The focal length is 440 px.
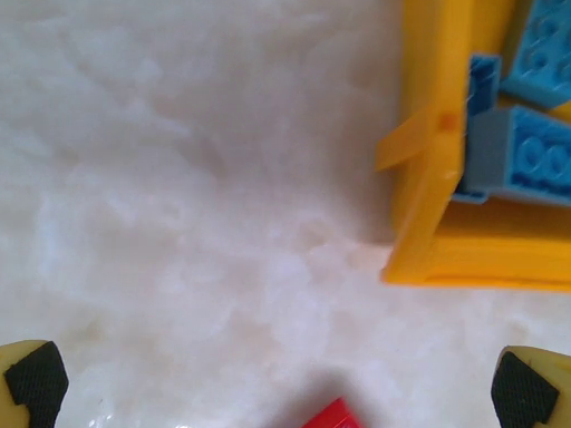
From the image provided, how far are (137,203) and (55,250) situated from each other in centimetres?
4.4

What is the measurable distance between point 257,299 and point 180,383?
0.05 metres

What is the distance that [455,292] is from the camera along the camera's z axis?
212 millimetres

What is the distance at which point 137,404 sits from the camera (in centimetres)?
20.0

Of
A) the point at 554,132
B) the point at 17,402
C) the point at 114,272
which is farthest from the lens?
the point at 114,272

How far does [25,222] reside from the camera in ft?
0.66

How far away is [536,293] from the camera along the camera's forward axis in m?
0.21

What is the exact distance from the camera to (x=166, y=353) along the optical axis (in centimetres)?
20.2

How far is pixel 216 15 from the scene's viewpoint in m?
0.21

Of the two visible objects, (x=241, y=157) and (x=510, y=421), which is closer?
(x=510, y=421)

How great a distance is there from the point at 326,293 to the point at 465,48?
12.0 centimetres

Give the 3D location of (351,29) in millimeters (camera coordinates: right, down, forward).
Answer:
(33, -91, 214)

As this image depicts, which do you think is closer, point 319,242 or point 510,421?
point 510,421

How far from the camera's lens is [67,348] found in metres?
0.20

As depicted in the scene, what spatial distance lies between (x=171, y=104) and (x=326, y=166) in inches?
3.15

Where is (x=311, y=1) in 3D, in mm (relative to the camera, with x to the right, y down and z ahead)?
(13, -105, 214)

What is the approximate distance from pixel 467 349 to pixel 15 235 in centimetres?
22.0

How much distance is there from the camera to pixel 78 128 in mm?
204

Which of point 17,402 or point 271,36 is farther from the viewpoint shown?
point 271,36

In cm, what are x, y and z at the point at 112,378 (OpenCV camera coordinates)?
(-8.0, 7.6, 20.0)

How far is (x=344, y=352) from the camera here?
0.21 metres

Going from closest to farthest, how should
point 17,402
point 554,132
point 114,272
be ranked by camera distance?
point 17,402, point 554,132, point 114,272

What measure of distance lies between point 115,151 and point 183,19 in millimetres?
72
